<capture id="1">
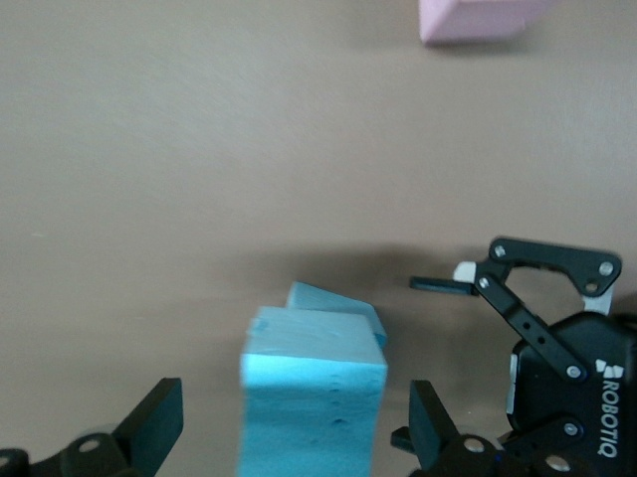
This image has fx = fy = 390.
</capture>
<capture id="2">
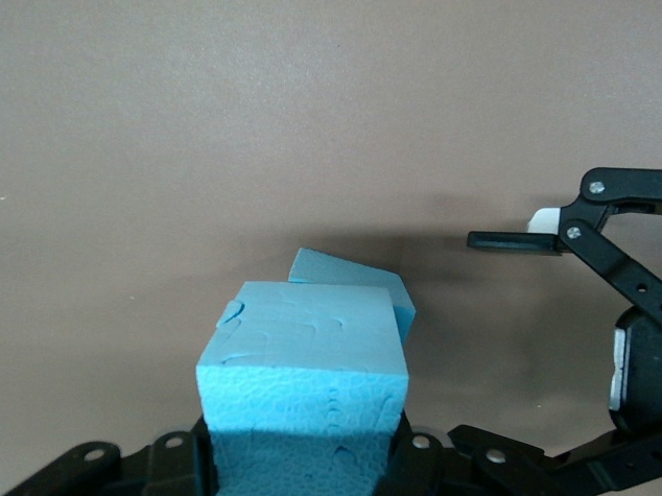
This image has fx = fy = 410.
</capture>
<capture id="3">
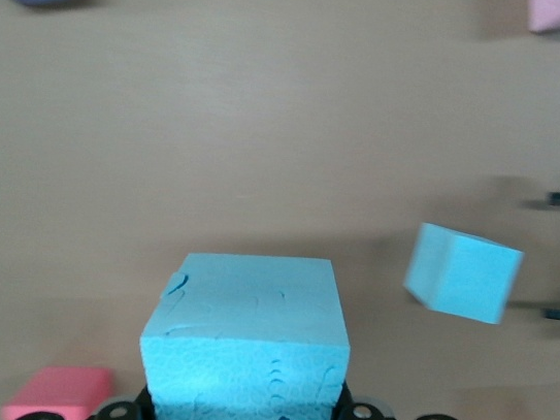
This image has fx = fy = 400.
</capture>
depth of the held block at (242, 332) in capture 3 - 112 mm
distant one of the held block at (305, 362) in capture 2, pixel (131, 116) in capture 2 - pixel (131, 116) in capture 2
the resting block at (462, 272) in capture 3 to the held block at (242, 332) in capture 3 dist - 240 mm
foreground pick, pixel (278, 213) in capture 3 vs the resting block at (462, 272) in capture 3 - the resting block at (462, 272) in capture 3
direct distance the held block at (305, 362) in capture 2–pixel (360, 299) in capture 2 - 48 mm
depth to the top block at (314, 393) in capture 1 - 147 mm
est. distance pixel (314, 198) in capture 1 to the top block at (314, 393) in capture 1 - 145 mm
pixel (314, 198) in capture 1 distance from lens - 263 mm
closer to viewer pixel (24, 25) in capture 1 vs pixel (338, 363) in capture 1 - pixel (338, 363) in capture 1
